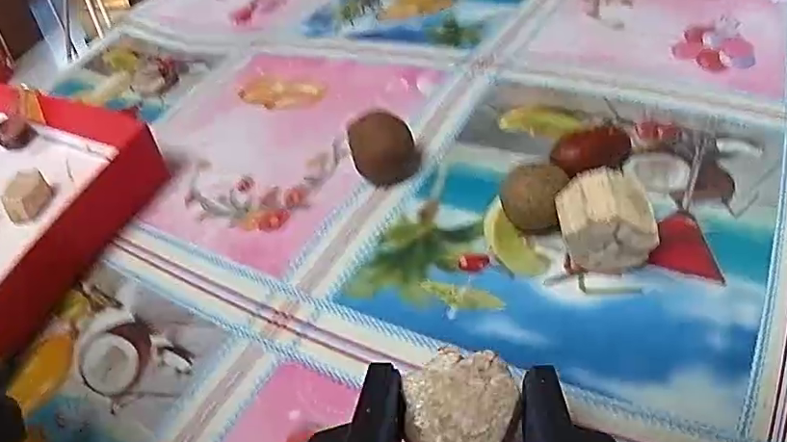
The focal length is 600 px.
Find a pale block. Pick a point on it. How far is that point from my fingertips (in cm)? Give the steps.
Where the fingertips would meet: pixel (466, 390), depth: about 12.9 cm
Pale block: pixel (606, 219), depth: about 15.5 cm
Ahead = object depth - fingertip depth = 15.5 - 12.9 = 2.6 cm
Right of the fingertips: about 3.8 cm
Down from the fingertips: about -3.9 cm
Distance = sqrt(ahead^2 + right^2 + down^2) = sqrt(2.6^2 + 3.8^2 + (-3.9)^2) = 6.0 cm
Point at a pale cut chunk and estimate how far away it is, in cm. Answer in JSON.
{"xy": [462, 412], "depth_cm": 11.3}
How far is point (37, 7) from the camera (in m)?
2.90
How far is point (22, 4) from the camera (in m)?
2.69
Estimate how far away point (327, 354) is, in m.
0.16
